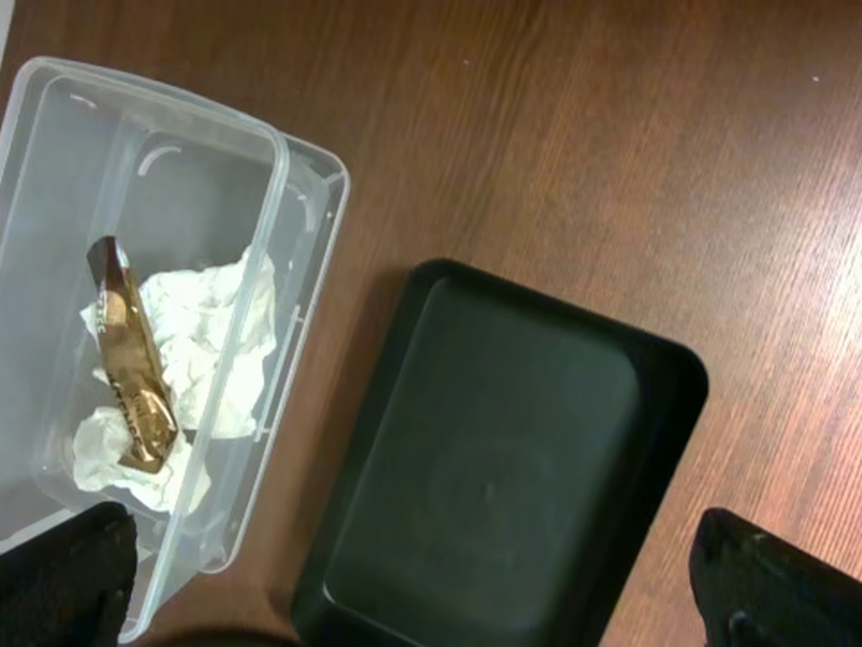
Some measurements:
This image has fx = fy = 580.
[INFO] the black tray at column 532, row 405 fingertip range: 30 centimetres.
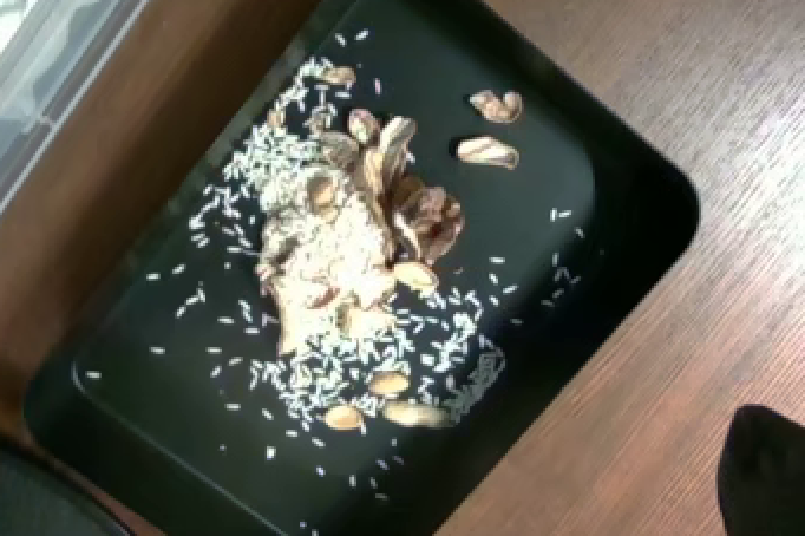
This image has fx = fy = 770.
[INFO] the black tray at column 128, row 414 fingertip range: 32 centimetres.
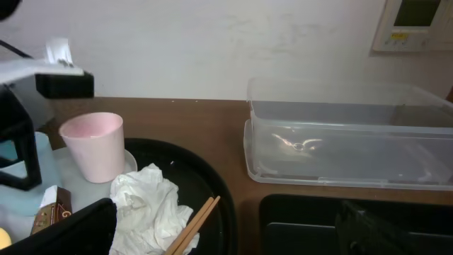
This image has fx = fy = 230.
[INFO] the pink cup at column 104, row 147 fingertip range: 26 centimetres.
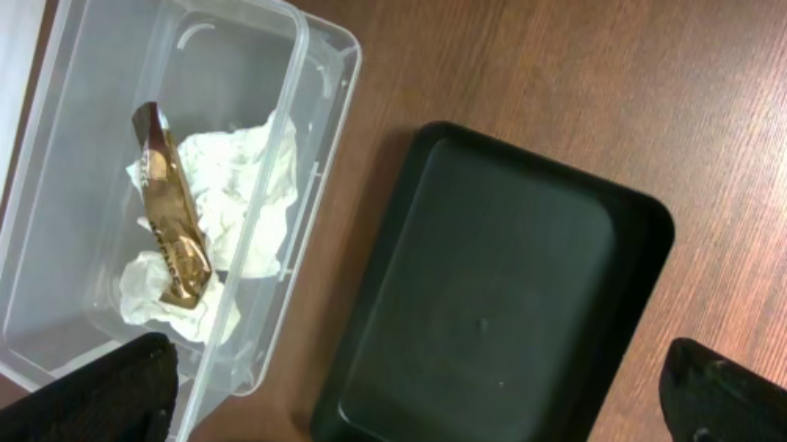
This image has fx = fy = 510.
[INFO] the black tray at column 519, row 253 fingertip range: 30 centimetres.
